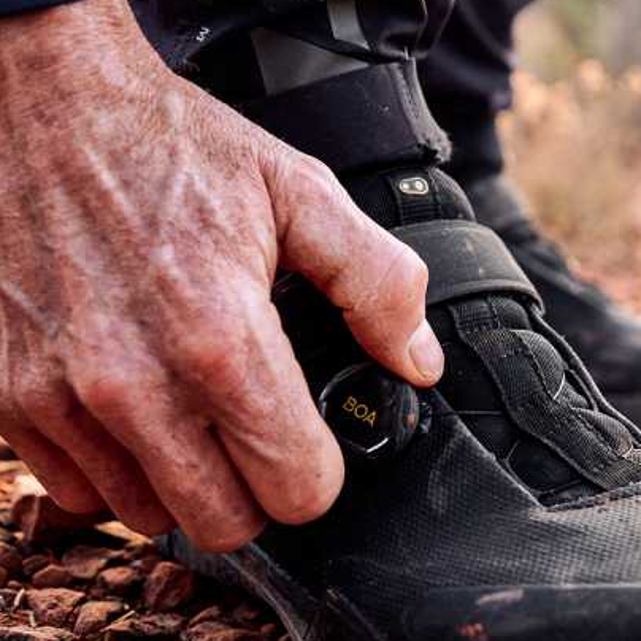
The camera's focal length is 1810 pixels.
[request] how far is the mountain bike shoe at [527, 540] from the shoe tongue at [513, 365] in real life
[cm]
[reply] about 6.4 cm
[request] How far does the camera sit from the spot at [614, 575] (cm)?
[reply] about 50.9 cm
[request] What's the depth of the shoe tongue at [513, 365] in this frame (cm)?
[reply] about 56.1 cm
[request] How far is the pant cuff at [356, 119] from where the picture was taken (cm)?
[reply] about 56.6 cm
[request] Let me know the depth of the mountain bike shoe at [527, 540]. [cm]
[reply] about 52.5 cm
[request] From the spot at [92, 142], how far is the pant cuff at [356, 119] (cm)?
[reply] about 9.9 cm
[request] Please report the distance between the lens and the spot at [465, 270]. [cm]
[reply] about 56.6 cm
